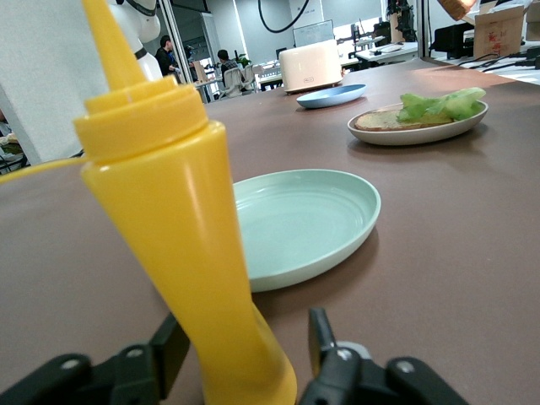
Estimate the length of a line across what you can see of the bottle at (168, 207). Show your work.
Physical size ≈ 3.7 cm
Edges: (113, 223), (233, 189)
Size in the image = √((233 − 113)² + (223 − 189)²) = 125 px
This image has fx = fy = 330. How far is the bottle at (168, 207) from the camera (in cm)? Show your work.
Depth = focal length × physical size ÷ size in the image = 330 × 3.7 ÷ 125 = 9.8 cm
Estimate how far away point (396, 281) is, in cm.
21.5
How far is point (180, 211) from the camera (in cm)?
9.2
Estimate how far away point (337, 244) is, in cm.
25.2
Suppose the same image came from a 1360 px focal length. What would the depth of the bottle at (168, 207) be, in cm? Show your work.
Depth = focal length × physical size ÷ size in the image = 1360 × 3.7 ÷ 125 = 40.3 cm
